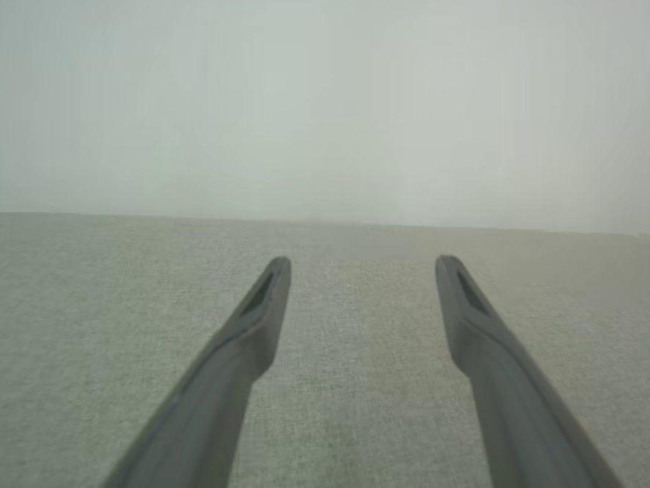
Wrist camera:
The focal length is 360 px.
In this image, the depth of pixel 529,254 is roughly 368 mm.
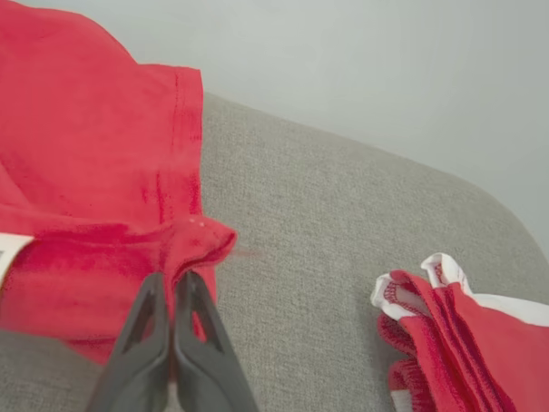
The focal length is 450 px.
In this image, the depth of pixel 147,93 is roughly 266 mm.
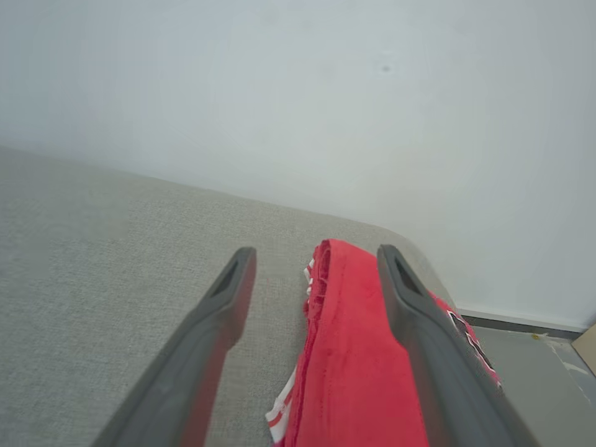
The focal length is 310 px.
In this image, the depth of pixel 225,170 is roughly 569 mm.
